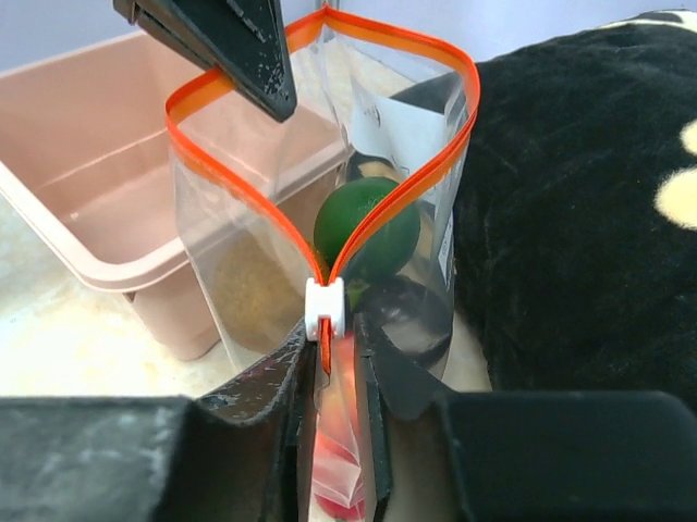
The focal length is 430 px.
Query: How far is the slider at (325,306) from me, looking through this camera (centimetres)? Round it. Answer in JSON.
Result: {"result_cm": 13}
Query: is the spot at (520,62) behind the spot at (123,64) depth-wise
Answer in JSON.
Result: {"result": false}
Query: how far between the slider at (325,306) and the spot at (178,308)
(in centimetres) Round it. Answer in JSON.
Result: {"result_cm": 18}
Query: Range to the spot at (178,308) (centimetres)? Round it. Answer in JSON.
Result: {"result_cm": 28}
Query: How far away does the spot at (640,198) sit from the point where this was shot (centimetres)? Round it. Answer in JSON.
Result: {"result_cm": 23}
